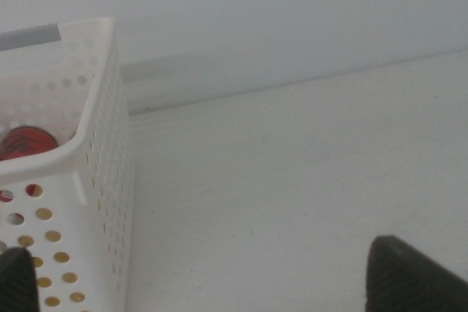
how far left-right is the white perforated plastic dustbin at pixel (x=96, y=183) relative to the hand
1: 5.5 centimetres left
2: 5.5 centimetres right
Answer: 1: 5.5 centimetres left
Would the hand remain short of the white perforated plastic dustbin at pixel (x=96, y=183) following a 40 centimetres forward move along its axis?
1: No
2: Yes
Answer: 1: No
